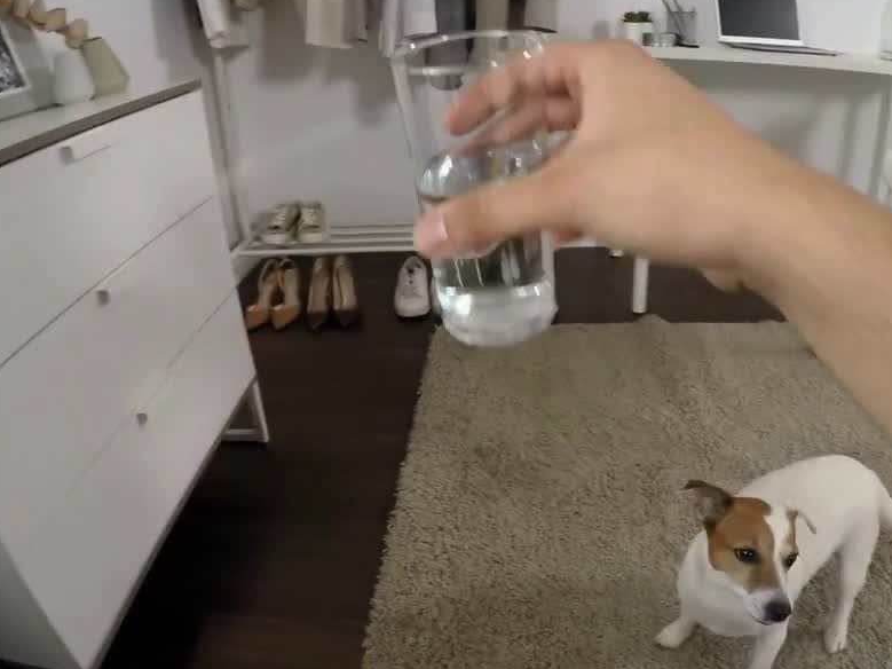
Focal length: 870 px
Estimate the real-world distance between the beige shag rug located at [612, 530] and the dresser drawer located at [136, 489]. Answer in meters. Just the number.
0.79
